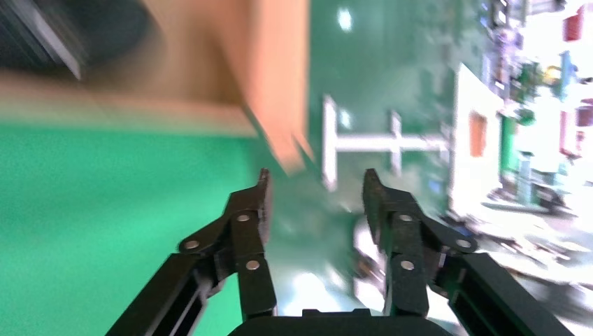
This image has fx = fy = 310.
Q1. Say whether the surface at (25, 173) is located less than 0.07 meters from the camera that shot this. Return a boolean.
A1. False

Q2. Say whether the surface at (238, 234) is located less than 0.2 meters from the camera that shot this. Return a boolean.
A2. True

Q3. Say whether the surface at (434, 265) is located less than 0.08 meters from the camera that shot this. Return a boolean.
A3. False

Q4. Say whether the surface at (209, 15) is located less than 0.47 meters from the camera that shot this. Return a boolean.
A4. True

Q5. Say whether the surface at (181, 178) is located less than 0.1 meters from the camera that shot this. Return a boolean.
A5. False

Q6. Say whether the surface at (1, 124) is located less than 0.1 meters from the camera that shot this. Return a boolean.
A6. False

